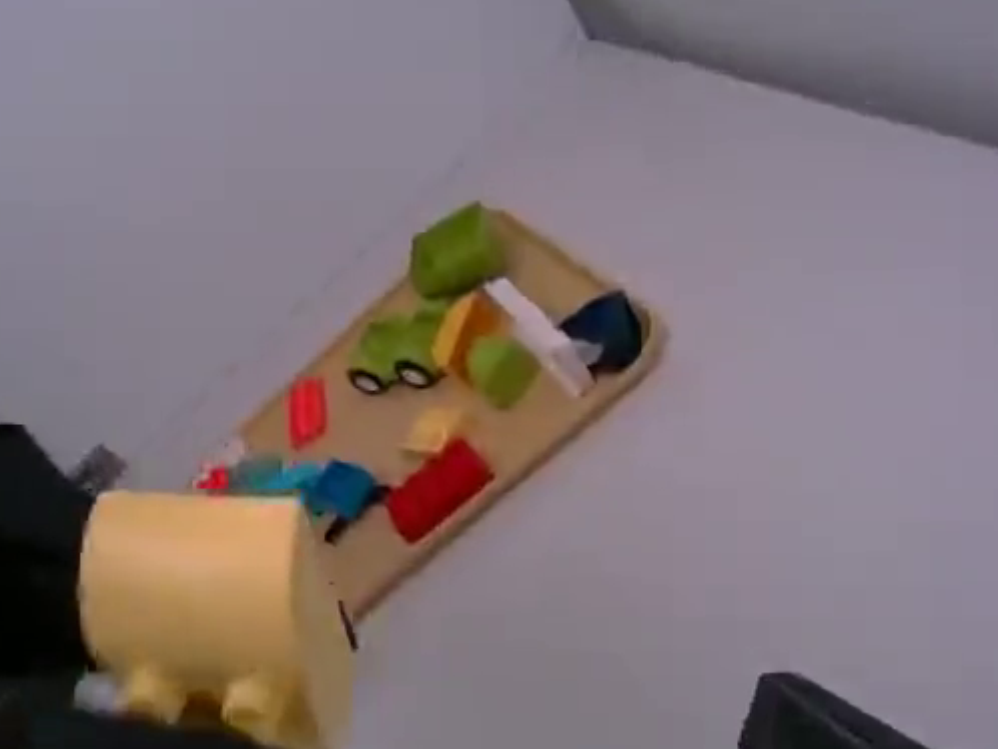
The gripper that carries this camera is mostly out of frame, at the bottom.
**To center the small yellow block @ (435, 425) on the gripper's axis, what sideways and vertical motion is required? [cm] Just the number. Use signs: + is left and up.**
[-2.8, -14.2]

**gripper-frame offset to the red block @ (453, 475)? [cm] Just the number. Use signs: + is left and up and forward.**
[-3.7, -15.1, 33.6]

